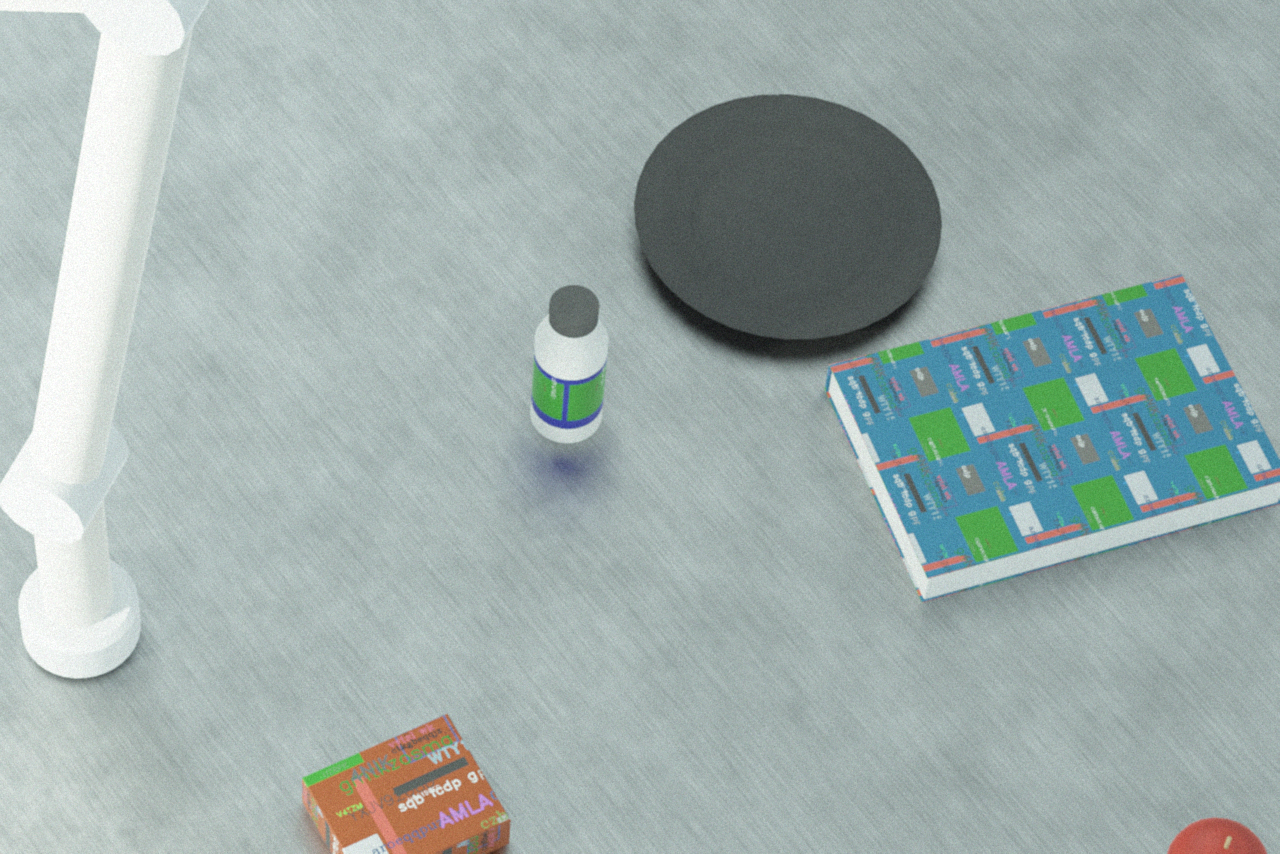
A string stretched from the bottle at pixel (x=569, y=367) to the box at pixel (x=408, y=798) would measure 0.29 m.
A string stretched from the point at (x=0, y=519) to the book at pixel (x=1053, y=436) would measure 0.64 m.
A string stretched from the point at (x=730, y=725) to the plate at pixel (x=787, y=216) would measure 0.38 m.
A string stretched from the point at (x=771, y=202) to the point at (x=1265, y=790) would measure 0.51 m.
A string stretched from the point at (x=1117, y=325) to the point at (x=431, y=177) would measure 0.45 m.
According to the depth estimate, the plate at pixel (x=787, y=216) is 2.48 m from the camera.
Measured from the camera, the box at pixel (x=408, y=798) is 2.19 m away.
